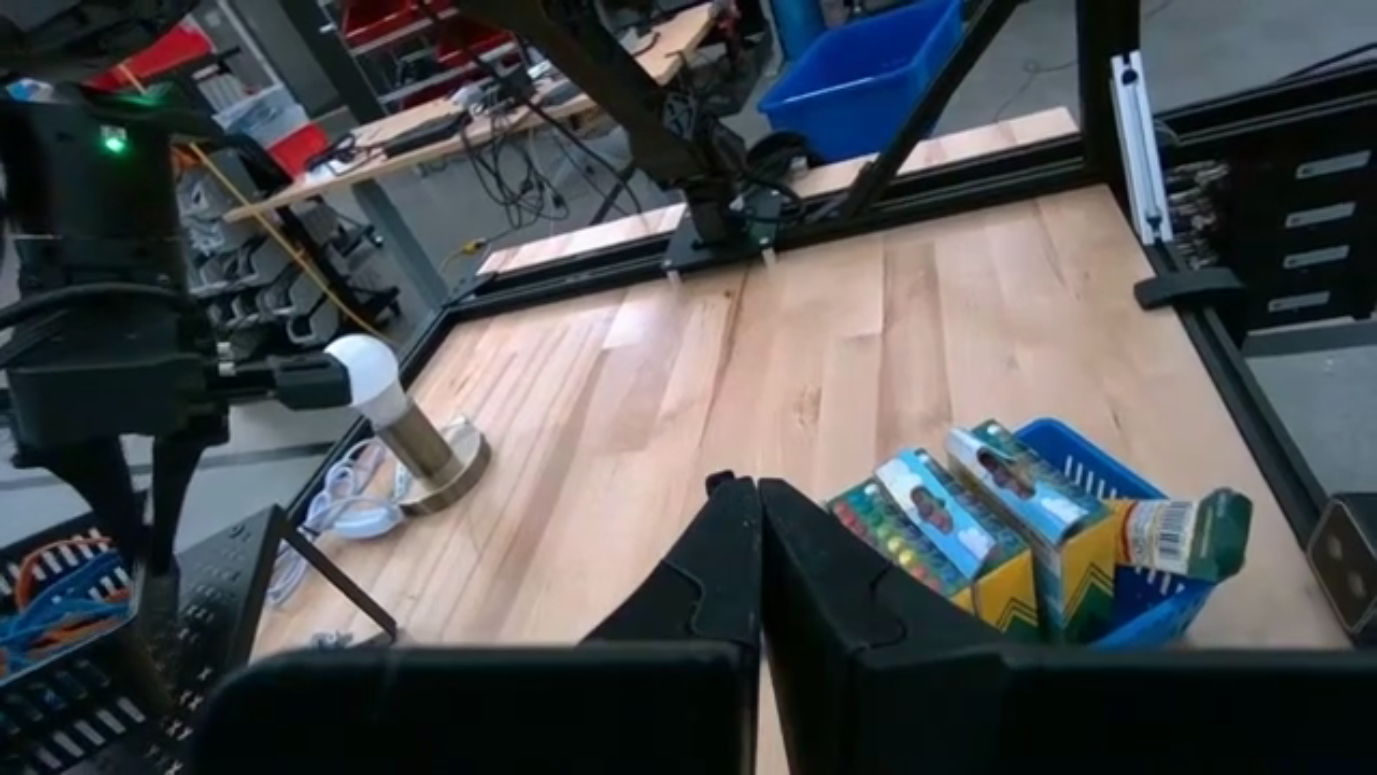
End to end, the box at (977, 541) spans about 0.092 metres.
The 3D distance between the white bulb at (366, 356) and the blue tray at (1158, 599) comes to 0.532 metres.
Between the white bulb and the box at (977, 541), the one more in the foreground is the box.
